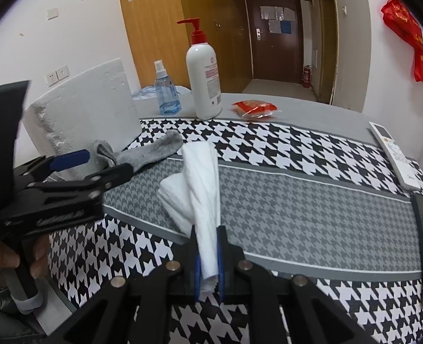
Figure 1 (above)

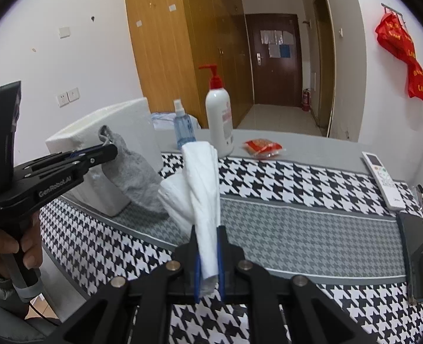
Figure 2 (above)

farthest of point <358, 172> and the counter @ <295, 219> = point <358, 172>
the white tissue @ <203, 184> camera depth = 13 cm
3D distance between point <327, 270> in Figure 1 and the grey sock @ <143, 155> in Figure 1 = 26 cm
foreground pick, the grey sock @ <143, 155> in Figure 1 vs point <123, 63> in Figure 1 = the grey sock @ <143, 155> in Figure 1
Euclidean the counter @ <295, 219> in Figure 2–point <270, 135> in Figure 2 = 29 cm
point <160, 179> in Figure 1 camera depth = 23 cm
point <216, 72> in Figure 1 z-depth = 30 cm
